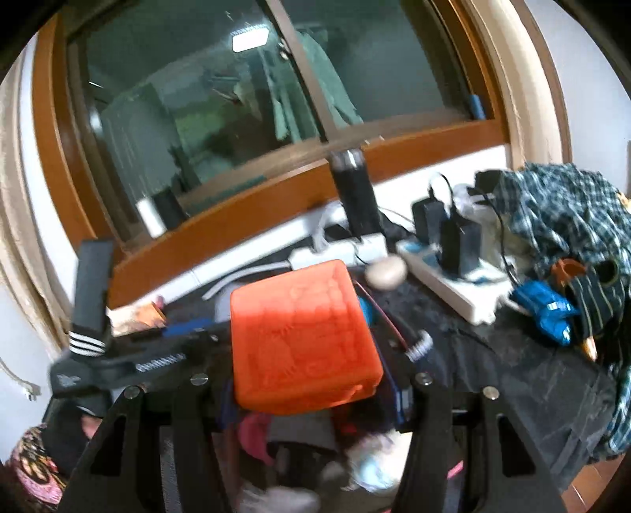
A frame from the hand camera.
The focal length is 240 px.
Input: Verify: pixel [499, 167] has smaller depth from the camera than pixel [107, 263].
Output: nope
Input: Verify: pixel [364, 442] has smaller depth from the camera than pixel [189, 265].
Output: yep
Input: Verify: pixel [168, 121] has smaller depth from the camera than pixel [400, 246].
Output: nope
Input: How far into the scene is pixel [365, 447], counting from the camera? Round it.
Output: approx. 14 cm
